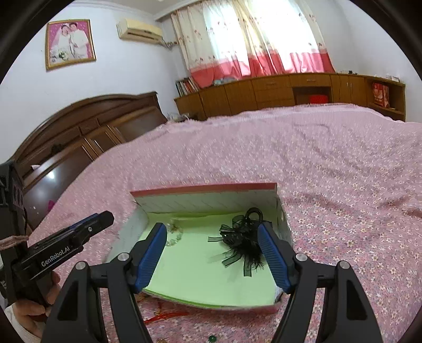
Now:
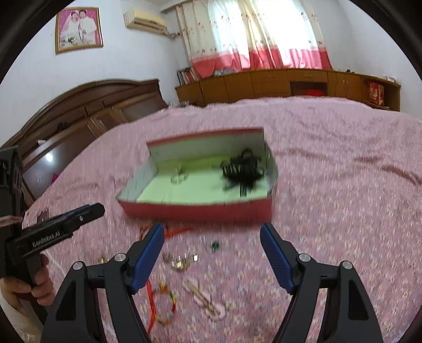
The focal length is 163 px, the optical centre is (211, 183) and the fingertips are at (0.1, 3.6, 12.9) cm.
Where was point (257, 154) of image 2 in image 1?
[267, 214]
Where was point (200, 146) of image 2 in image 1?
[196, 200]
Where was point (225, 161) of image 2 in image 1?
[226, 224]
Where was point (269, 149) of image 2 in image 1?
[282, 207]
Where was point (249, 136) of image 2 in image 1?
[256, 192]
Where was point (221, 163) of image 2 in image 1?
[221, 227]
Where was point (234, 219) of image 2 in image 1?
[234, 312]
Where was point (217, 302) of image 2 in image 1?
out of view
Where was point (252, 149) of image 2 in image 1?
[261, 208]
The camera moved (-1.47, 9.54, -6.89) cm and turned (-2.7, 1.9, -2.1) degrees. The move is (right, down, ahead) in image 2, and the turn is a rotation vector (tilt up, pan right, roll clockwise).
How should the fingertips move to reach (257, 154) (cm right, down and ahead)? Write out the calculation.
In image 1: (267, 214)
Lens distortion: small
Corrected for the turn = (267, 214) rotated by (2.7, -1.9, 2.1) degrees = (260, 208)
Disparity in y = 208 − 154 = 54 px
Pixels from centre = 208 − 183 = 25 px
Depth = (focal length × move down − pixels from centre × move ahead) / disparity = (163 × 9.54 − 25 × (-6.89)) / 54 = (1555.02 − (-172.25)) / 54 = 1727.27 / 54 = 32.0 cm
Right of the camera ≈ 9.4 cm
Down from the camera ≈ -6.0 cm
Offset = (right, down, depth) − fingertips = (9.4, -6.0, 32.0) − (0.1, 3.6, 12.9) = (9.3, -9.6, 19.1) cm
Between the fingers? no
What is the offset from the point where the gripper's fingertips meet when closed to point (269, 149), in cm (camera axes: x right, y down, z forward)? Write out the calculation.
In image 1: (282, 207)
Lens distortion: too large to triangulate
Depth by eye ≈ 28.1 cm
Right of the camera ≈ 10.6 cm
Down from the camera ≈ -6.2 cm
Offset = (right, down, depth) − fingertips = (10.6, -6.2, 28.1) − (0.1, 3.6, 12.9) = (10.5, -9.8, 15.2) cm
Between the fingers? no
